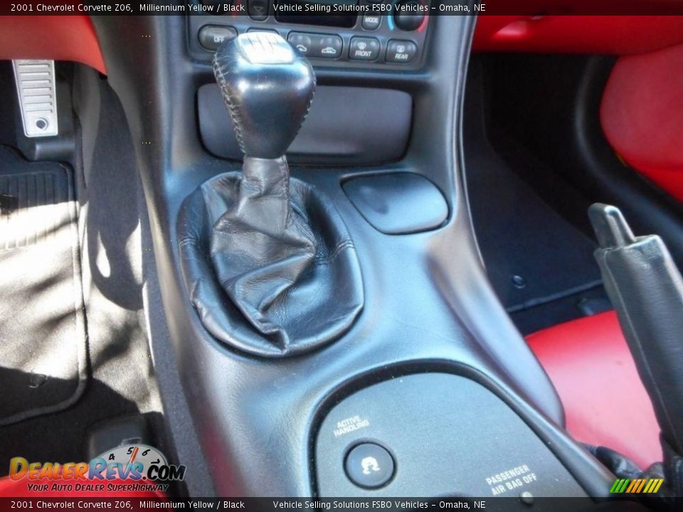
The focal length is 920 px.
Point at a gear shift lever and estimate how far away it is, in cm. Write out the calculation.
Position in the image: (267, 217)
Edges: (252, 32), (278, 356)
Size in the image = √((278 − 252)² + (356 − 32)²) = 325 px
Actual size ≈ 20.7 cm
Distance = focal length × actual size ÷ size in the image = 920 × 20.7 ÷ 325 = 58.6 cm
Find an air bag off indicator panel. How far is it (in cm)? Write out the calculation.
Position in the image: (434, 444)
Edges: (316, 433), (575, 480)
Size in the image = √((575 − 316)² + (480 − 433)²) = 263 px
Actual size ≈ 15.8 cm
Distance = focal length × actual size ÷ size in the image = 920 × 15.8 ÷ 263 = 55.3 cm
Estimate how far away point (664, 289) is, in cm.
50.4
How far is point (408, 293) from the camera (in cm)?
62.5
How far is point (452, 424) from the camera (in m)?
0.56
